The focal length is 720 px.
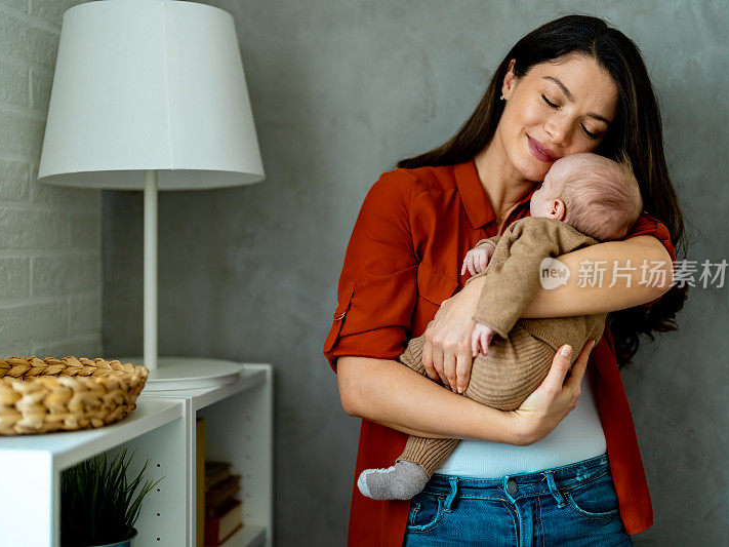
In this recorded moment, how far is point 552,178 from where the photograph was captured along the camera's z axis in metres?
1.35

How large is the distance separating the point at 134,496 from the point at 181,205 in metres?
0.84

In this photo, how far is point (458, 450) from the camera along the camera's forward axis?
1.32 meters

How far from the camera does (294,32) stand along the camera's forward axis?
6.39 feet

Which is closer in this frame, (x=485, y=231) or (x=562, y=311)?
(x=562, y=311)

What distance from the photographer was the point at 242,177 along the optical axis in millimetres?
1734

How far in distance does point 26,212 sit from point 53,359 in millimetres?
458

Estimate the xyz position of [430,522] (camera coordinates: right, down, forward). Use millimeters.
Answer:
(120, 455, 1321)

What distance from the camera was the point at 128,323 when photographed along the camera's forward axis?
2013 millimetres

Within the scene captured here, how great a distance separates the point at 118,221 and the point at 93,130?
583 millimetres

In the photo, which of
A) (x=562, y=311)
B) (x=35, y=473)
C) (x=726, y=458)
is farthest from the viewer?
(x=726, y=458)

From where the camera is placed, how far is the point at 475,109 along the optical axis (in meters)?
1.76

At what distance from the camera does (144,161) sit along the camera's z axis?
1.46m

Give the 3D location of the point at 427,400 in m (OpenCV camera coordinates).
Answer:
(0.11, 0.22, 1.26)

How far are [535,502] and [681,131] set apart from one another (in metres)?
1.06

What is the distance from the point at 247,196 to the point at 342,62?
443mm

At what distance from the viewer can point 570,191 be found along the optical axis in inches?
51.8

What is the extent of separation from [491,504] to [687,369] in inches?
32.7

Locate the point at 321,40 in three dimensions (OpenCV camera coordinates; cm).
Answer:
(-12, -62, 193)

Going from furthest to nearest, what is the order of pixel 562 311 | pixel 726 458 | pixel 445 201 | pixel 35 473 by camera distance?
1. pixel 726 458
2. pixel 445 201
3. pixel 562 311
4. pixel 35 473

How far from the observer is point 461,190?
1.51 metres

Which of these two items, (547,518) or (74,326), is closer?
(547,518)

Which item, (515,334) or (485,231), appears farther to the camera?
(485,231)
